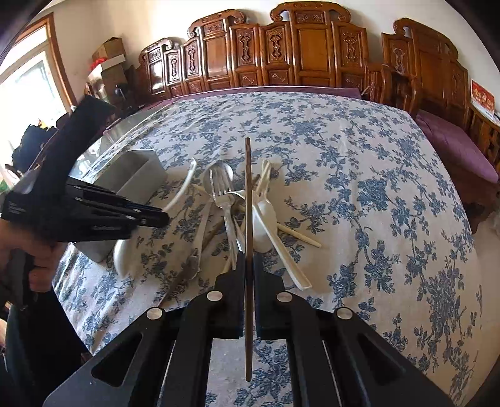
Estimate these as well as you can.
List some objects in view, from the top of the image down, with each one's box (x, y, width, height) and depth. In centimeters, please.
1. gray utensil box: [75, 150, 92, 113], 25.3 cm
2. white plastic spoon: [162, 158, 35, 54], 33.1 cm
3. white ladle: [252, 159, 25, 94], 19.6 cm
4. metal fork: [209, 163, 29, 106], 26.3 cm
5. metal spoon: [160, 198, 53, 108], 19.8 cm

